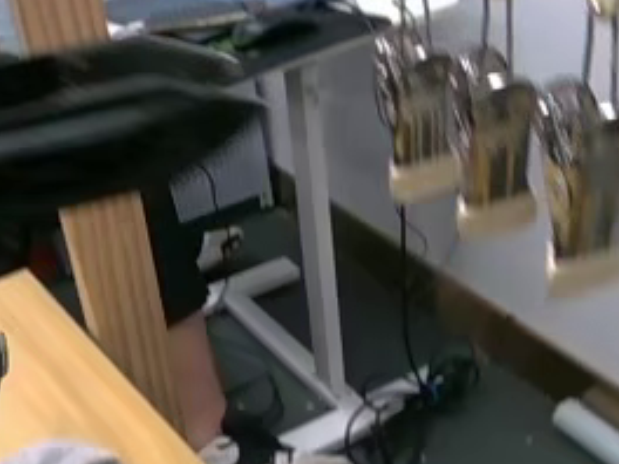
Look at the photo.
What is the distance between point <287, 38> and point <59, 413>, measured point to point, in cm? 71.1cm
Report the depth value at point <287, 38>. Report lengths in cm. 110.1cm
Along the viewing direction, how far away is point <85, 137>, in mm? 216mm
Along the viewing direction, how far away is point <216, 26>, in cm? 114.5cm
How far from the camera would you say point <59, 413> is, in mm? 479mm
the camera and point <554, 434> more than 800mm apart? Yes
